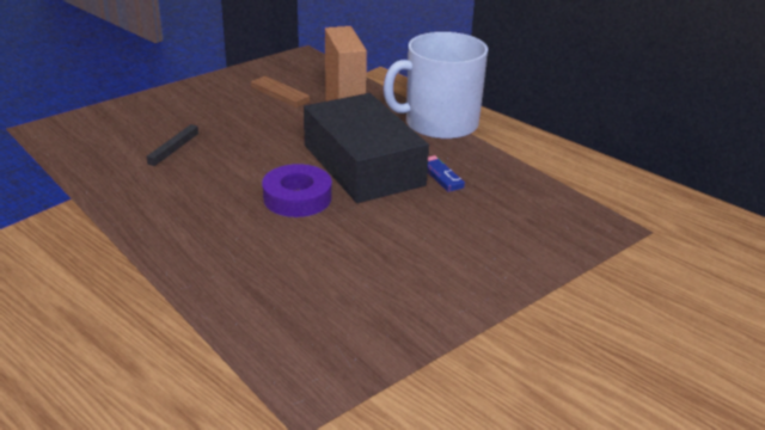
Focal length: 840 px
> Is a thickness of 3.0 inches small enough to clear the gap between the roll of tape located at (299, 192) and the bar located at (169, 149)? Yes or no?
Yes.
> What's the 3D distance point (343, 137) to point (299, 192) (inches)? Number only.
2.9
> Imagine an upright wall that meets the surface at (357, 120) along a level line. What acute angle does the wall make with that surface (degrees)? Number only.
90
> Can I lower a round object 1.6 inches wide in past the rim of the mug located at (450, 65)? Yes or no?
Yes.
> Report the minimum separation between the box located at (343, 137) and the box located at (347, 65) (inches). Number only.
0.6
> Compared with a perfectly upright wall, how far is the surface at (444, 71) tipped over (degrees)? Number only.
0
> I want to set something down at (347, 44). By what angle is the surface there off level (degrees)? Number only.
0
